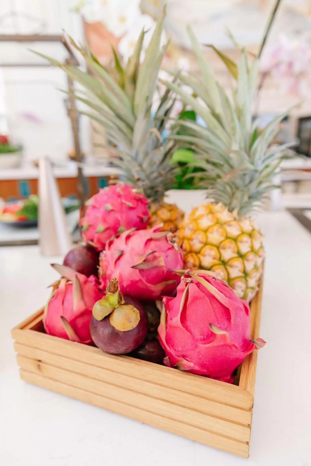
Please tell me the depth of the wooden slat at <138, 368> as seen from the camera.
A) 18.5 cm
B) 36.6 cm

B

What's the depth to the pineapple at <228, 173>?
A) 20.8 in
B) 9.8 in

A

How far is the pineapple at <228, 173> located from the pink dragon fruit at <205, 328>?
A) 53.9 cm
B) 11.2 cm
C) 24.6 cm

C

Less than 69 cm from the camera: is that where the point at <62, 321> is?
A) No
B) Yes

B

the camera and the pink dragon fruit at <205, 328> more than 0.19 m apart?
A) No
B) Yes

B

